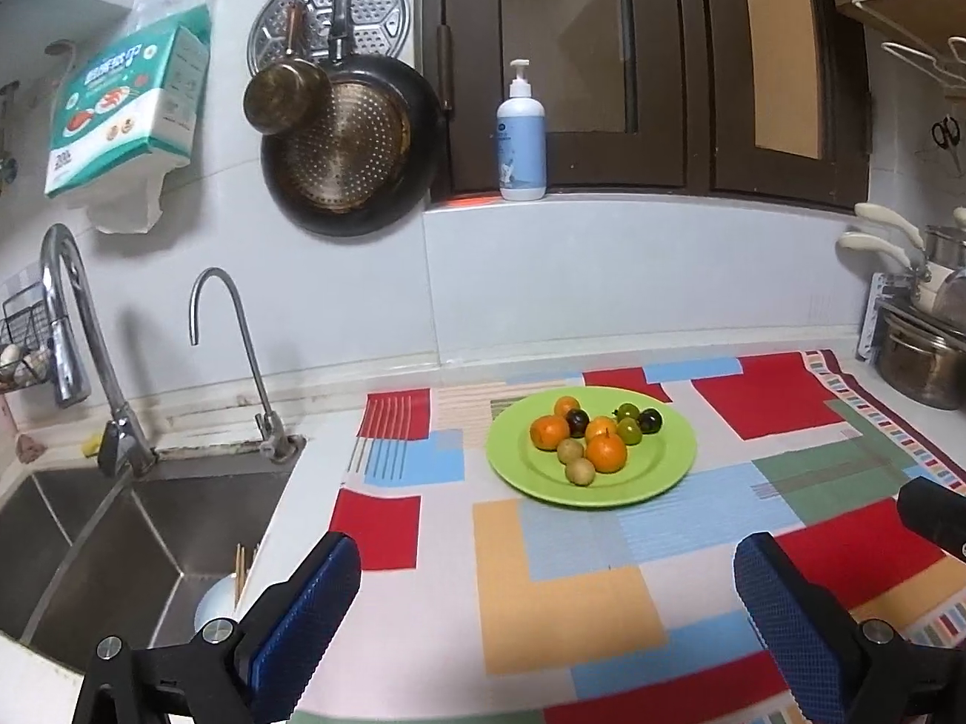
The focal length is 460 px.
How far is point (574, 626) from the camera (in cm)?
29.5
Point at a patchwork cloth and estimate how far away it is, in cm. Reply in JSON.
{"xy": [538, 683], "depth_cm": 25.6}
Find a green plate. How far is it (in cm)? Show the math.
Pixel: (657, 463)
Opposite edges: (486, 447), (695, 447)
Span in the image = 695 - 486 = 209 px
True span ~ 21.7 cm
Depth = focal length * true span / span in the image = 460 * 21.7 / 209 = 47.8 cm
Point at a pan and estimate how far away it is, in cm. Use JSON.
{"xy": [357, 166], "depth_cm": 42.0}
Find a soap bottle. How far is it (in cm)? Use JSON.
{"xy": [521, 115], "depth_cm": 46.2}
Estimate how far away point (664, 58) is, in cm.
49.3
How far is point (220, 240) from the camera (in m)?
0.456
